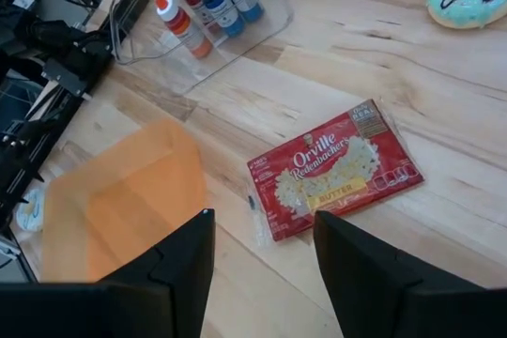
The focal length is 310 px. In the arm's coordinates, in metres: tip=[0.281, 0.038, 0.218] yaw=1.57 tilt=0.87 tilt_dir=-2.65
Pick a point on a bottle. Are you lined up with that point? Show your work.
Bottle: at (185, 29)
Where the gripper would land if lowered straight down: (365, 267)
Error right in the picture ~ -0.194 m
Error up in the picture ~ 0.336 m
Picture right, in the arm's axes = (cos(yaw), sin(yaw)) = (cos(1.57), sin(1.57)) = (0.001, 1.000)
Picture up, in the arm's axes = (-sin(yaw), cos(yaw)) = (-1.000, 0.001)
Move = error right * picture right + error up * picture up = -0.194 * (0.001, 1.000) + 0.336 * (-1.000, 0.001) = (-0.336, -0.194) m
Goal = tip + move = (0.281, 0.038) + (-0.336, -0.194) = (-0.055, -0.156) m
Length of the move = sqrt((-0.336)**2 + (-0.194)**2) = 0.388 m
Lined up (within 0.02 m)? 0.388 >= 0.02, so no
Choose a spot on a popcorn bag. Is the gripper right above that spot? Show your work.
Popcorn bag: at (344, 165)
Where the gripper would land if lowered straight down: (365, 267)
Error right in the picture ~ -0.006 m
Error up in the picture ~ 0.103 m
Picture right, in the arm's axes = (cos(yaw), sin(yaw)) = (cos(1.57), sin(1.57)) = (0.001, 1.000)
Picture up, in the arm's axes = (-sin(yaw), cos(yaw)) = (-1.000, 0.001)
Move = error right * picture right + error up * picture up = -0.006 * (0.001, 1.000) + 0.103 * (-1.000, 0.001) = (-0.103, -0.006) m
Goal = tip + move = (0.281, 0.038) + (-0.103, -0.006) = (0.178, 0.032) m
Length of the move = sqrt((-0.103)**2 + (-0.006)**2) = 0.103 m
Lined up (within 0.02 m)? 0.103 >= 0.02, so no
